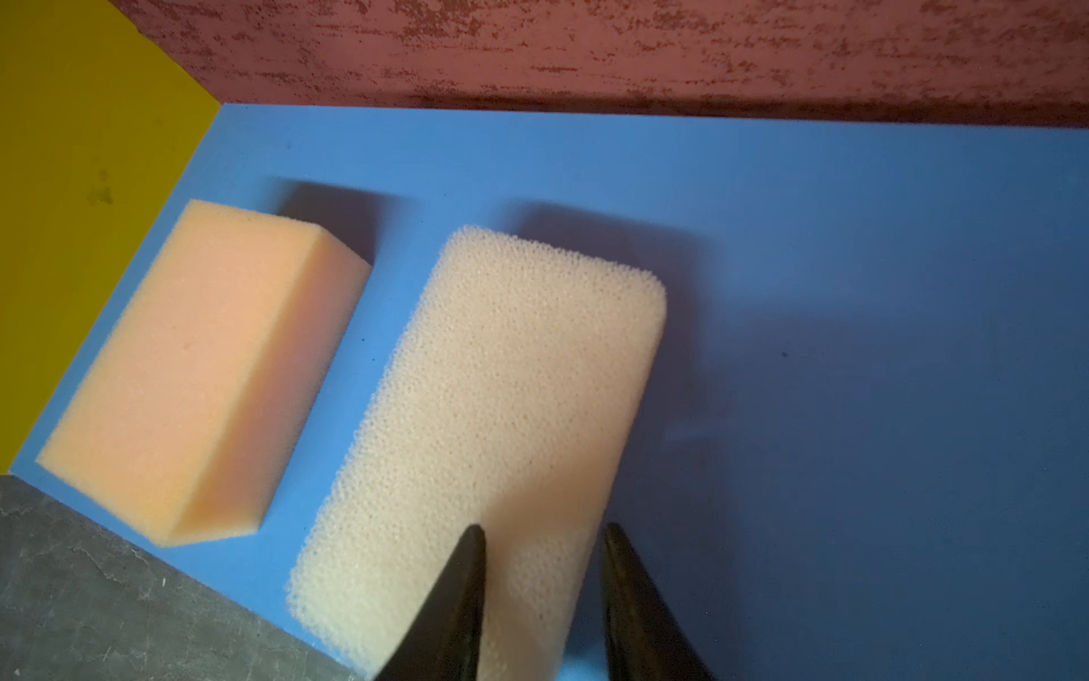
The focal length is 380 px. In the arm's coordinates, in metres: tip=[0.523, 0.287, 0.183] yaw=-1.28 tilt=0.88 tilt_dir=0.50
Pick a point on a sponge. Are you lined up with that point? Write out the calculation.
Sponge: at (493, 433)
Where the gripper would land, going straight down: (532, 550)
Gap right in the picture ~ -0.008 m
Gap up in the picture ~ 0.025 m
Picture right, in the arm's axes = (cos(yaw), sin(yaw)) = (cos(-1.28), sin(-1.28)) = (0.287, -0.958)
Picture up, in the arm's axes = (-sin(yaw), cos(yaw)) = (0.958, 0.287)
Move = gap right * picture right + gap up * picture up = -0.008 * (0.287, -0.958) + 0.025 * (0.958, 0.287) = (0.022, 0.015) m
Target = tip + move = (0.523, 0.287) + (0.022, 0.015) = (0.545, 0.302) m
Distance to move = sqrt(0.022**2 + 0.015**2) = 0.027 m
Lined up (within 0.02 m)? 0.027 >= 0.02, so no
